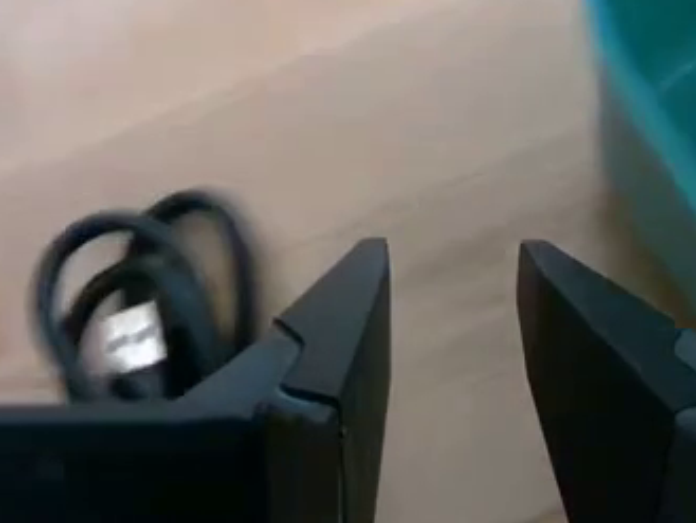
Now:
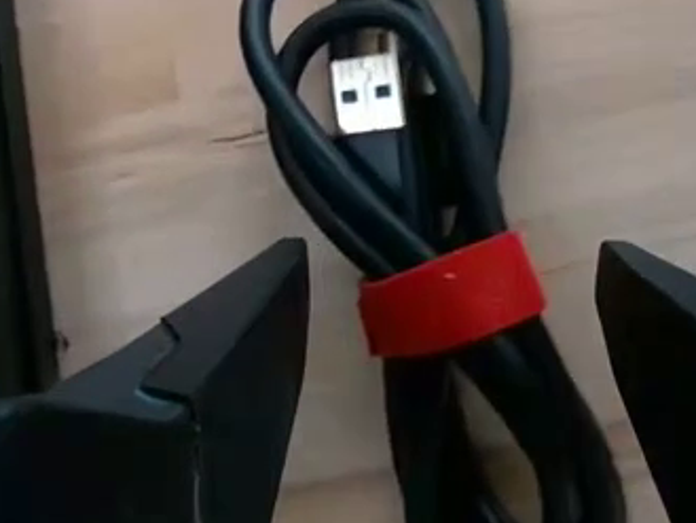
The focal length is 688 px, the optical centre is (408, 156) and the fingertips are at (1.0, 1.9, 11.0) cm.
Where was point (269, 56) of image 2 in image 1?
[57, 316]
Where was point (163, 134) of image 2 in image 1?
out of view
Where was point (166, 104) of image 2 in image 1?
out of view
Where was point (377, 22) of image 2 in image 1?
[145, 277]
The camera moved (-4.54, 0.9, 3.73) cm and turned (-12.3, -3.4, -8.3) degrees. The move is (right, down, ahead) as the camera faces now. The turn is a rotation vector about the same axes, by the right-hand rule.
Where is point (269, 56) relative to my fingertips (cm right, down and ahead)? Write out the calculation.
Same point in image 1: (57, 316)
Lens distortion: small
Corrected for the turn = (57, 316) rotated by (12.3, 3.4, 8.3) degrees = (105, 117)
Parallax in x = 105 - 269 = -164 px
Pixels from centre = 105 - 408 = -303 px
Depth = (focal length · move right - pixels from centre · move ahead) / parallax = (688 · (-4.54) - (-303) · 3.73) / (-164) = (-3123.52 - (-1130.19)) / (-164) = -1993.33 / (-164) = 12.2 cm
Right of the camera = (x - centre x) · depth / focal length = (269 - 408) · 12.2 / 688 = -2.5 cm
Down from the camera = (y - centre y) · depth / focal length = (56 - 156) · 12.2 / 688 = -1.8 cm
Offset = (right, down, depth) - fingertips = (-2.5, -1.8, 12.2) - (1.0, 1.9, 11.0) = (-3.5, -3.7, 1.2) cm
Is that point where the fingertips would close? no
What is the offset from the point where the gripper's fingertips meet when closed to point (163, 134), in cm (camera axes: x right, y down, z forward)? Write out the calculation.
Same point in image 1: out of view, so can't triangulate
Depth ≈ 13.8 cm
Right of the camera = (x - centre x) · depth / focal length = (163 - 408) · 13.8 / 688 = -4.9 cm
Down from the camera = (y - centre y) · depth / focal length = (134 - 156) · 13.8 / 688 = -0.4 cm
Offset = (right, down, depth) - fingertips = (-4.9, -0.4, 13.8) - (1.0, 1.9, 11.0) = (-5.9, -2.3, 2.8) cm
Is that point where the fingertips would close? no
